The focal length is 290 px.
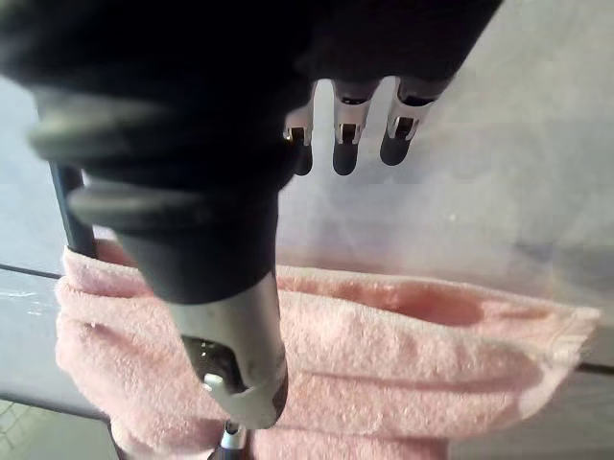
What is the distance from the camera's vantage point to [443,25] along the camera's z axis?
6.1cm

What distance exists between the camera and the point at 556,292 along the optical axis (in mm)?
215

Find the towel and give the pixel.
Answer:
(403, 356)

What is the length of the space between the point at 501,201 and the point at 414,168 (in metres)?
0.06

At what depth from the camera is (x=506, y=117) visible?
172 millimetres

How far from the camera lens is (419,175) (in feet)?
0.63

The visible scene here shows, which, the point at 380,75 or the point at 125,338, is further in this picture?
the point at 125,338

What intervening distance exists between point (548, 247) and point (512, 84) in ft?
0.38

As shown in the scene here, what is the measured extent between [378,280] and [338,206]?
6.7 cm

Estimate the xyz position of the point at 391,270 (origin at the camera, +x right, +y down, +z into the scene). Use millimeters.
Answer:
(70, 23, 219)

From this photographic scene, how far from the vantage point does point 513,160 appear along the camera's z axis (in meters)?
0.18

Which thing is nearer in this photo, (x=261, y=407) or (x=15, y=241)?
(x=261, y=407)

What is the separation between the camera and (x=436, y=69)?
7.8cm

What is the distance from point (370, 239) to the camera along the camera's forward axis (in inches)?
8.36

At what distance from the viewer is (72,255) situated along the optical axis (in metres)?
0.20

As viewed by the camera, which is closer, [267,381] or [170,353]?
[267,381]

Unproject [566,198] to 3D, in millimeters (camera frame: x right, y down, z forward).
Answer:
(176, -28, 188)

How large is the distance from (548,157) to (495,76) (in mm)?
63
